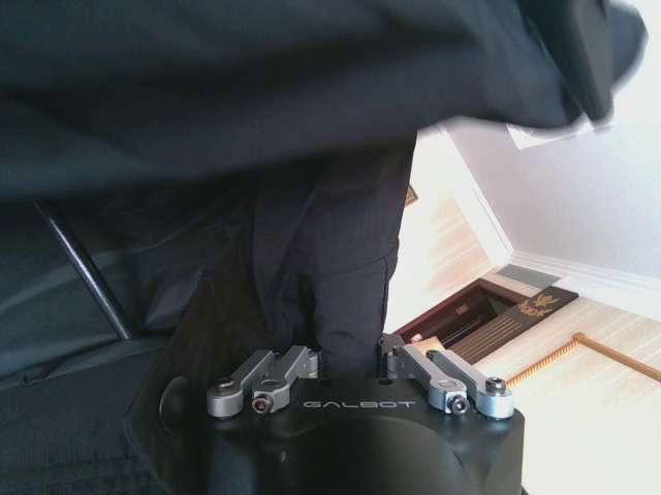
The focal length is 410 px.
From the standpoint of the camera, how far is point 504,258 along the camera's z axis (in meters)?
3.824

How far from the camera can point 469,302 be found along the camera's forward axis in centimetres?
370.4

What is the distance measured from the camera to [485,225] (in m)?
3.787

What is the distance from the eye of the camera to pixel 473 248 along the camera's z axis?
12.484ft

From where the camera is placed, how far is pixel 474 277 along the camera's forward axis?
3.836 metres

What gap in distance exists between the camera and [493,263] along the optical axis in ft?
12.570

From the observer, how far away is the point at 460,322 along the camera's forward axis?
370.5cm
